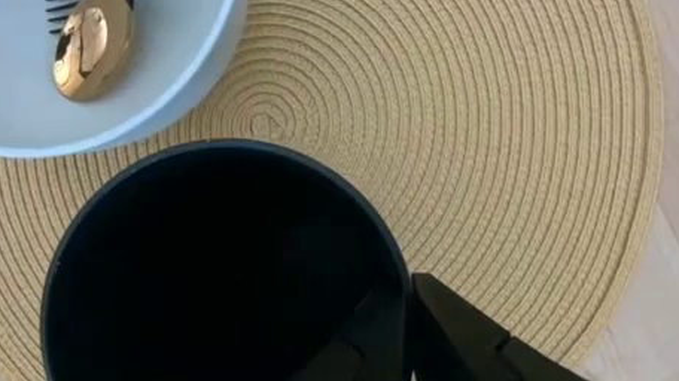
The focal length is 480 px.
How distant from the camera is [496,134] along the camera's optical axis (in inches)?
8.71

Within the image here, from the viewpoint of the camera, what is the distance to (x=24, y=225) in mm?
243

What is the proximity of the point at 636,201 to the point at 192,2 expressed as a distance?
0.22 m

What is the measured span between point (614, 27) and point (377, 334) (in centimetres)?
21.2

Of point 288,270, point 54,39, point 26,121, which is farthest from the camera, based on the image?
point 54,39

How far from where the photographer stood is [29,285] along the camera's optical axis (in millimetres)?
241

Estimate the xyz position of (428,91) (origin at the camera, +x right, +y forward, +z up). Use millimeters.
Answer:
(42, 226, 46)

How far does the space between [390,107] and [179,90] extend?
10.2 cm

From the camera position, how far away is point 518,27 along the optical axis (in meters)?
0.22

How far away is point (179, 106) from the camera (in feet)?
0.58

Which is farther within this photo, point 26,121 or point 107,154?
point 107,154

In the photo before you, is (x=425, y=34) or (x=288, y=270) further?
(x=425, y=34)

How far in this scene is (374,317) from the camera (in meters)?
0.08

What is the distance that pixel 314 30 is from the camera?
23.4cm

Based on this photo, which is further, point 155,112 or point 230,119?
point 230,119

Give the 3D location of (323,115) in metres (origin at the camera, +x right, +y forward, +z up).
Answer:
(-0.007, 0.232, 0.036)

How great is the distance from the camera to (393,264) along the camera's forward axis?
97 mm

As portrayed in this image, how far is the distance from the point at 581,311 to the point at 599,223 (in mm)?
41

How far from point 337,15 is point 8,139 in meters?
0.15

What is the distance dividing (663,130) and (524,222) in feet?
0.25

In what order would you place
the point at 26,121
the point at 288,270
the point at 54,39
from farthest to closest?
the point at 54,39, the point at 26,121, the point at 288,270

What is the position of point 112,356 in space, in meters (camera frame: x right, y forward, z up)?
(-0.052, 0.111, -0.038)

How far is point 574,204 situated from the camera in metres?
0.22
